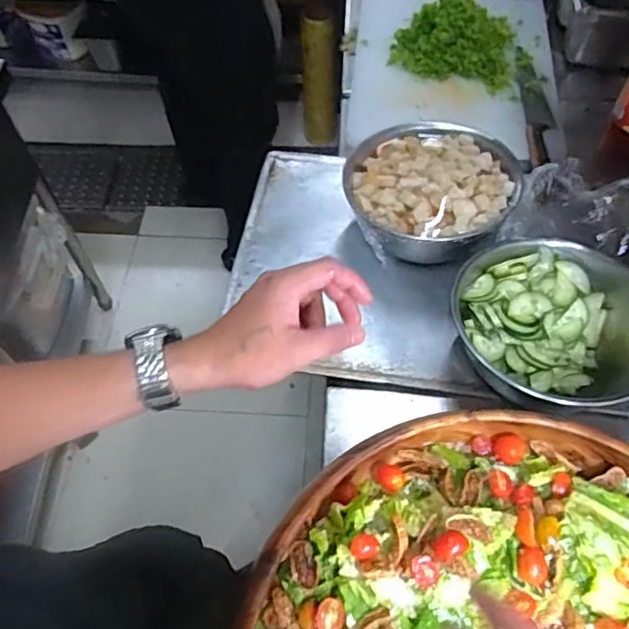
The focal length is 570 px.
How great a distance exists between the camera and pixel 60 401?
37.9cm

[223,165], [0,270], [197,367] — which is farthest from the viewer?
[223,165]

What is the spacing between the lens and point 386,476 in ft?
1.603

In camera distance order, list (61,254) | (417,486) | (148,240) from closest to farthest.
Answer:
(417,486) < (61,254) < (148,240)

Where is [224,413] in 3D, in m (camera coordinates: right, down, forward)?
(-0.237, 0.261, 1.518)

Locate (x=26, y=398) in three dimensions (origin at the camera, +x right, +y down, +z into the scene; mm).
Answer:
(-186, 54, 371)

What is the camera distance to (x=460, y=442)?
1.659 feet

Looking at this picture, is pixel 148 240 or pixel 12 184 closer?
pixel 12 184

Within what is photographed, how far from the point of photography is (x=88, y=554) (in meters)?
0.484

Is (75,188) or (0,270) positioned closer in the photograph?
(0,270)

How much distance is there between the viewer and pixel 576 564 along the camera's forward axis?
432mm

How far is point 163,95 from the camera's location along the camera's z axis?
2.200 metres

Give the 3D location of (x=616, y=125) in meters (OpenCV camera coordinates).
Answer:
(0.407, -0.255, 0.774)

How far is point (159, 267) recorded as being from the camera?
1.817m

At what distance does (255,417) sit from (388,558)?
111.1 cm

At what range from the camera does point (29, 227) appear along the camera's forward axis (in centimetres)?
131.9

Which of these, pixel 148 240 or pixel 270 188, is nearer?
pixel 270 188

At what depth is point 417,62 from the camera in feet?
2.847

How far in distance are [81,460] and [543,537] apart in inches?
51.73

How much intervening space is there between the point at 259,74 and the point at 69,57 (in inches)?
27.92

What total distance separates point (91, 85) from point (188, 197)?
2.116 feet

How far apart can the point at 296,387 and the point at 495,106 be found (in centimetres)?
92.1

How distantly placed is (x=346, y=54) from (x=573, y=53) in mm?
346
